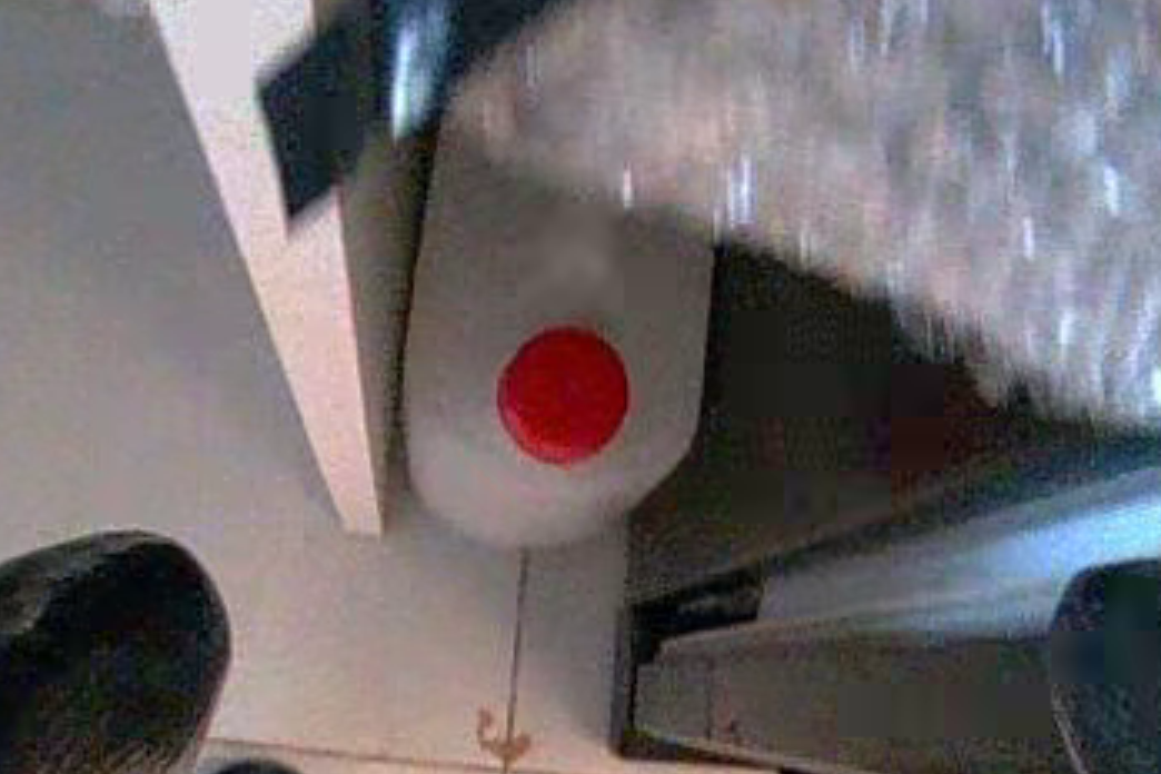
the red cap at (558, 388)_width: 5 cm
